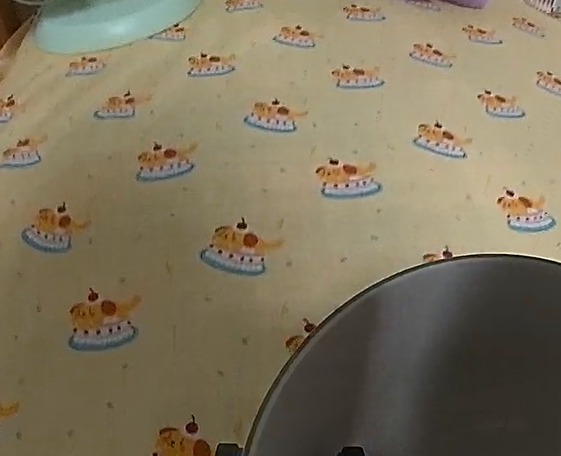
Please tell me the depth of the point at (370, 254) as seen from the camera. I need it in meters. about 0.27 meters
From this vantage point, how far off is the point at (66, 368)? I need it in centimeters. about 23 centimeters
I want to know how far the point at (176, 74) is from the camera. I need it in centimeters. about 38 centimeters
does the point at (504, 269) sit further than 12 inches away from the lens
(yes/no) no
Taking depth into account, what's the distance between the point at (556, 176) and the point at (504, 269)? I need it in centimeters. about 25 centimeters
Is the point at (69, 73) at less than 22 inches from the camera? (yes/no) yes
